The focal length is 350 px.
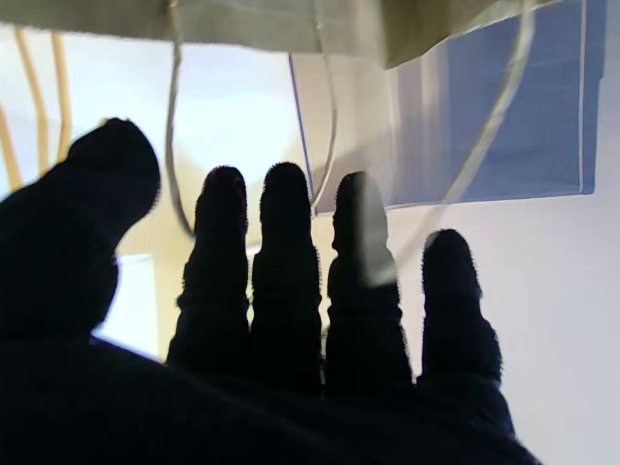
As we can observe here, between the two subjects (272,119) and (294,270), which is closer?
(294,270)

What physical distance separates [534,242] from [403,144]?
0.676ft

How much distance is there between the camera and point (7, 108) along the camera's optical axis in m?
0.39

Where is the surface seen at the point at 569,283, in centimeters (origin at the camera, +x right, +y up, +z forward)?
(32.1, -6.4, 47.1)

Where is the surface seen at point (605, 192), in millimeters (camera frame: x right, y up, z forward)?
(355, 48, 457)

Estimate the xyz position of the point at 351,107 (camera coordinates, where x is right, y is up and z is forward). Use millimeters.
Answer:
(46, 144, 411)

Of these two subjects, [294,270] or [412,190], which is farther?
[412,190]

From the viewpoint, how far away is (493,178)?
453 millimetres

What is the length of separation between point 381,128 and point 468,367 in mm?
343

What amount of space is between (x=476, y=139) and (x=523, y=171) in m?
0.07

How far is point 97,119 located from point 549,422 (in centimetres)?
70.7

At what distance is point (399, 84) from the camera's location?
0.41 metres

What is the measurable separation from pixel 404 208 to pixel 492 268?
0.438 ft

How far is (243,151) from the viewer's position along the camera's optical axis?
1.378 feet

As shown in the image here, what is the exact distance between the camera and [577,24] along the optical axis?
1.382ft

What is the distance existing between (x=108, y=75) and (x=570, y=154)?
56.1 cm

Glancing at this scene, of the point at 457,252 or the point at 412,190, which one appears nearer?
the point at 457,252

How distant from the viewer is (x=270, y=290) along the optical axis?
107 mm

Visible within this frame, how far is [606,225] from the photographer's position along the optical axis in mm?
463

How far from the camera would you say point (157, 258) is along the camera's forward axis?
1.390 ft

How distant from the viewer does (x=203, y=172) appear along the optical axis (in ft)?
1.40
